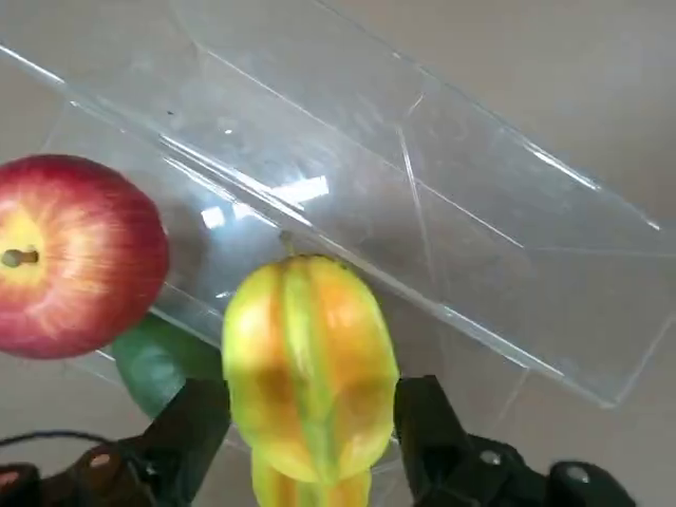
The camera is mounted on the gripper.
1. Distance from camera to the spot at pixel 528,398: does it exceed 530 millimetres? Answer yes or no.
no
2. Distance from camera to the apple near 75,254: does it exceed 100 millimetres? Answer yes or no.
yes
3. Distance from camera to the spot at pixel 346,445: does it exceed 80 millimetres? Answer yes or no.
yes
